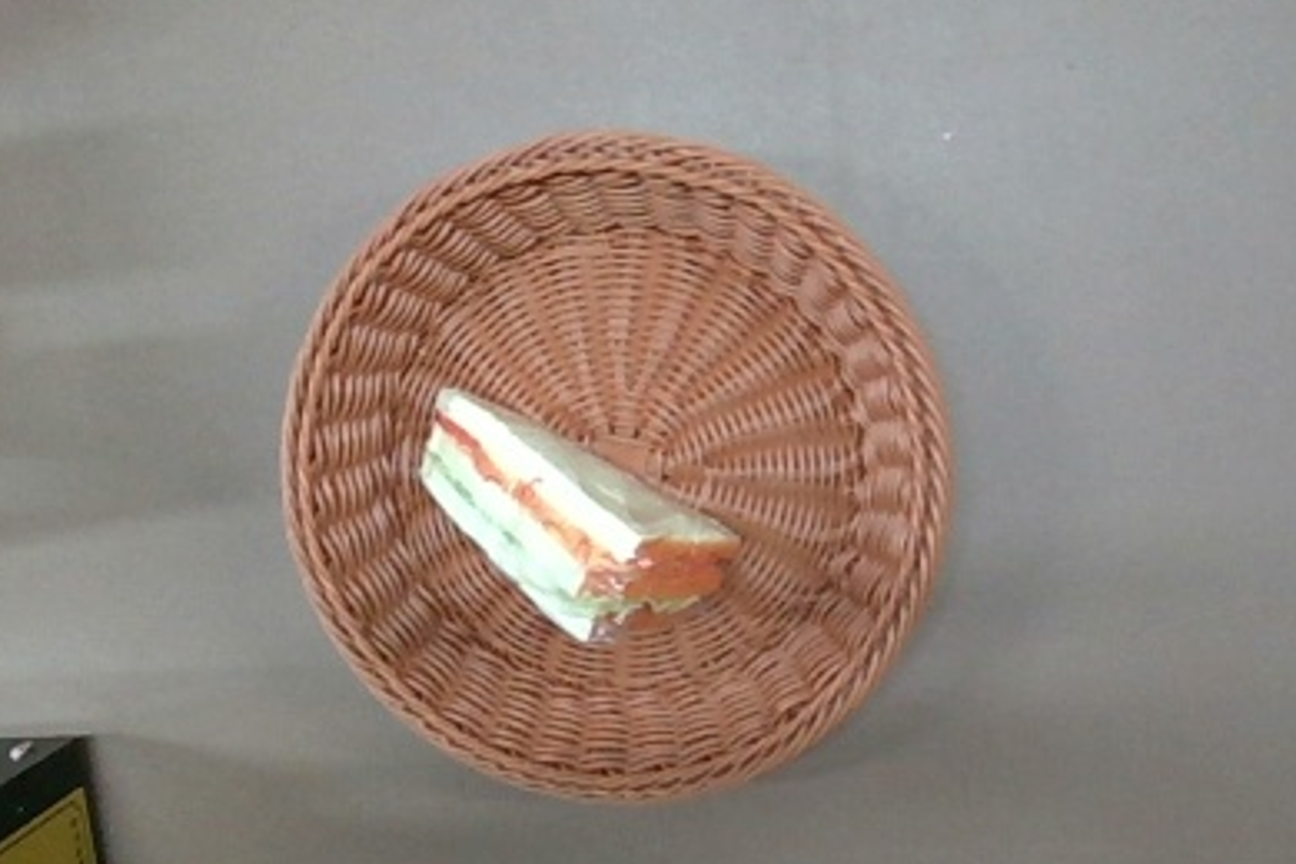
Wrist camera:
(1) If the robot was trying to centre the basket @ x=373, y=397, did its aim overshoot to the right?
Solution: yes
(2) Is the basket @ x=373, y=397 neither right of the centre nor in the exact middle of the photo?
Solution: yes
